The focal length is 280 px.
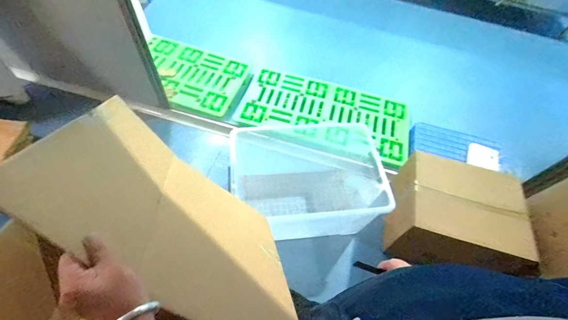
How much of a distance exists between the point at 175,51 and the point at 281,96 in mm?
849

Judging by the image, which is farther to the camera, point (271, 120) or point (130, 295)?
point (271, 120)

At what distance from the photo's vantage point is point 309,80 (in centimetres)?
197.1

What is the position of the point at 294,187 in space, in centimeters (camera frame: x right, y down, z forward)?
(6.3, 15.8, 163.8)

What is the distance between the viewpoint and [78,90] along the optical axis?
1.83 m

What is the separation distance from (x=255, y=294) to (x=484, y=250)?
107.8 cm

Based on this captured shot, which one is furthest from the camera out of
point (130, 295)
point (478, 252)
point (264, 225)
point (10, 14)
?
point (10, 14)

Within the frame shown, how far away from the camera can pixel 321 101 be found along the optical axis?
185.4 cm

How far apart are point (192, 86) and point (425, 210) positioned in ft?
5.07

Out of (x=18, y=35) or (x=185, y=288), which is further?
(x=18, y=35)

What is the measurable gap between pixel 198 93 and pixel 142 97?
1.074 ft

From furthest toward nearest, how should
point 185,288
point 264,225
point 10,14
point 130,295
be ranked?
point 10,14 > point 264,225 > point 185,288 > point 130,295

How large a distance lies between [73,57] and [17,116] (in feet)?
1.69

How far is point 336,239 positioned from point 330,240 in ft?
0.10

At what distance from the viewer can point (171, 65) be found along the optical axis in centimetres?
195.8

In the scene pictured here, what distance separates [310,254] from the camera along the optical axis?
144.3cm

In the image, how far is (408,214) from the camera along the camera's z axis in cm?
130.2

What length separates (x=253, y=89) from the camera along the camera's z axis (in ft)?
6.25

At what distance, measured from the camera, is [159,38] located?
2080 millimetres

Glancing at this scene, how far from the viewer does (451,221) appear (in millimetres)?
1279

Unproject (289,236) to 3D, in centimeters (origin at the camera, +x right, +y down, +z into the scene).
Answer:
(2.6, 38.7, 144.3)

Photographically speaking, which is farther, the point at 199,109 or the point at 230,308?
the point at 199,109

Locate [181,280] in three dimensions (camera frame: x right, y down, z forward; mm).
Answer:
(-215, 253, 597)
